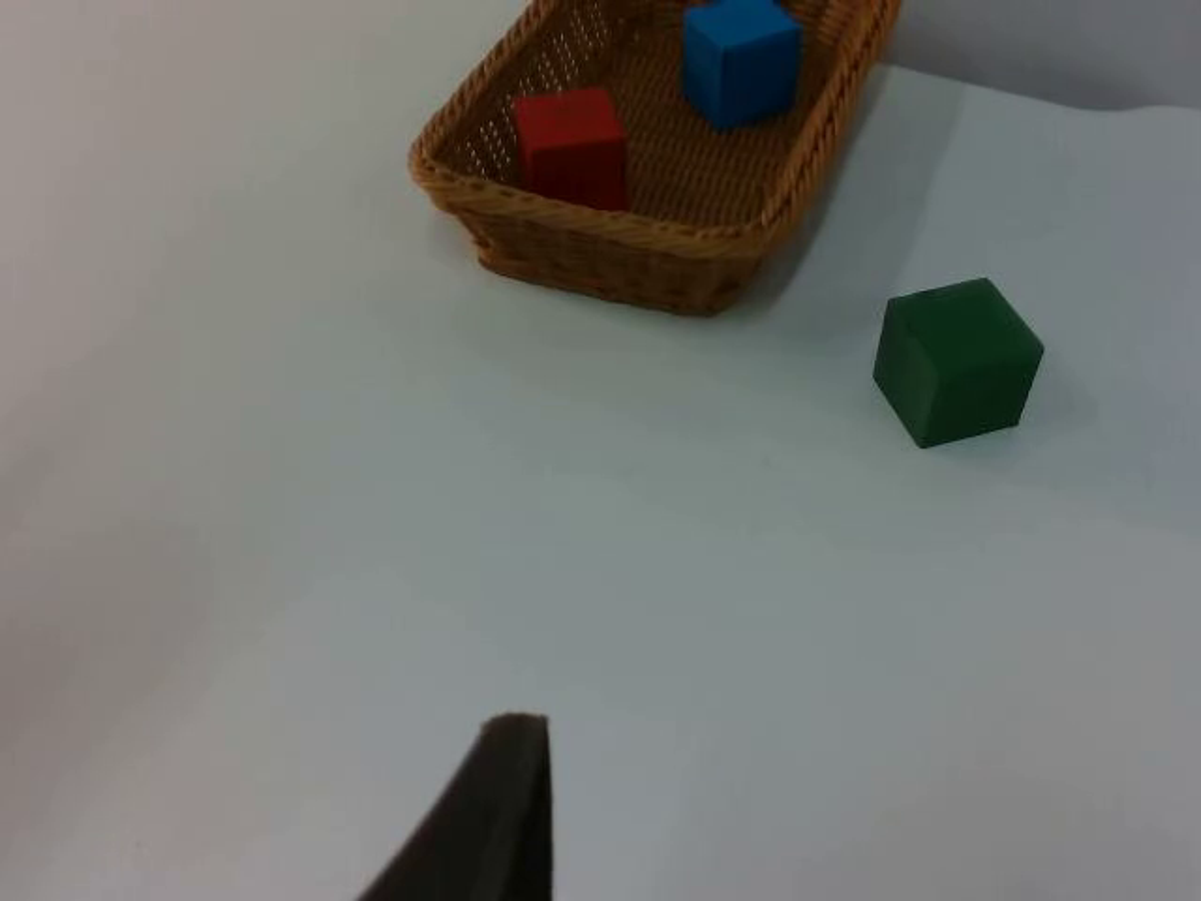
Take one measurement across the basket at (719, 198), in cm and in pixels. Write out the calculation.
Actual size ≈ 20.3 cm
Edges: (410, 157), (830, 157)
Size in pixels = 830 − 410 = 420 px
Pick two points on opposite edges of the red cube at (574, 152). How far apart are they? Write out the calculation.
Actual size ≈ 5.2 cm
Edges: (521, 159), (624, 146)
Size in pixels = √((624 − 521)² + (159 − 146)²) = 104 px
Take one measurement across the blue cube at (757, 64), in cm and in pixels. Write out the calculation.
Actual size ≈ 6.5 cm
Edges: (684, 64), (798, 64)
Size in pixels = 798 − 684 = 114 px
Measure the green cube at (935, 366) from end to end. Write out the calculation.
Actual size ≈ 7.3 cm
Edges: (877, 381), (1037, 341)
Size in pixels = √((1037 − 877)² + (381 − 341)²) = 165 px
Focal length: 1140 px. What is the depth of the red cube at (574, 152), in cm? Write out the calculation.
Depth = focal length × actual size ÷ size in pixels = 1140 × 5.2 ÷ 104 = 57.0 cm
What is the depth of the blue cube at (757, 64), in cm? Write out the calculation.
Depth = focal length × actual size ÷ size in pixels = 1140 × 6.5 ÷ 114 = 65.0 cm
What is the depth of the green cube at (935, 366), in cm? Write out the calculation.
Depth = focal length × actual size ÷ size in pixels = 1140 × 7.3 ÷ 165 = 50.4 cm
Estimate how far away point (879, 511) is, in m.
0.493
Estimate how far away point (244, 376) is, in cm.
55.9
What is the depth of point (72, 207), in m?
0.650
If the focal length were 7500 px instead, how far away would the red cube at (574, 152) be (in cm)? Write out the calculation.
Depth = focal length × actual size ÷ size in pixels = 7500 × 5.2 ÷ 104 = 375.0 cm
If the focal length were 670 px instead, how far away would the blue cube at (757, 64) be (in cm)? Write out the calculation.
Depth = focal length × actual size ÷ size in pixels = 670 × 6.5 ÷ 114 = 38.2 cm
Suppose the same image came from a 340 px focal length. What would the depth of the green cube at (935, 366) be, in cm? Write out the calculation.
Depth = focal length × actual size ÷ size in pixels = 340 × 7.3 ÷ 165 = 15.0 cm
